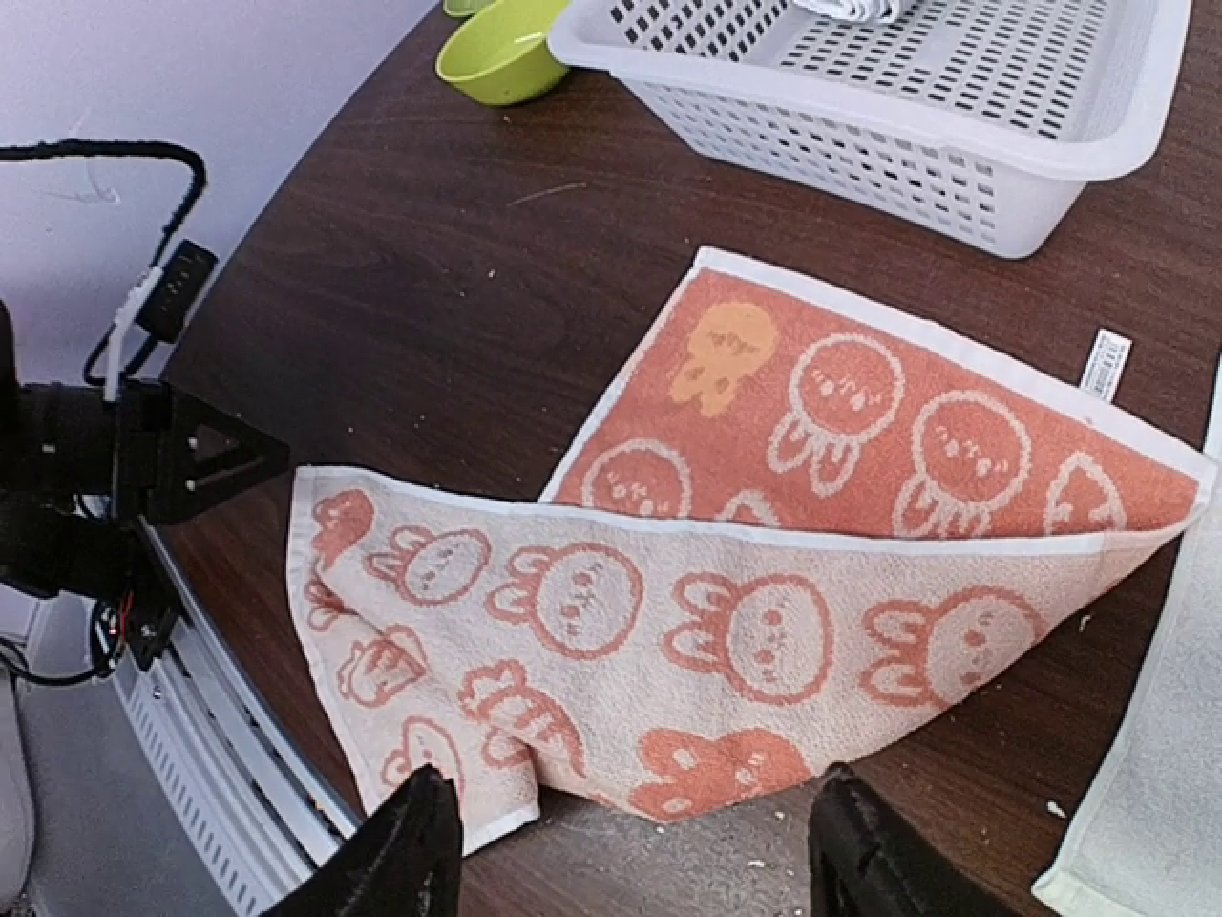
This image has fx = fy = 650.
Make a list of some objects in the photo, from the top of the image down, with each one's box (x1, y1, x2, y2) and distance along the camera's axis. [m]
1. white plastic basket: [548, 0, 1191, 258], 0.157 m
2. green bowl: [435, 0, 569, 107], 0.437 m
3. orange bunny towel: [288, 250, 1214, 850], 0.244 m

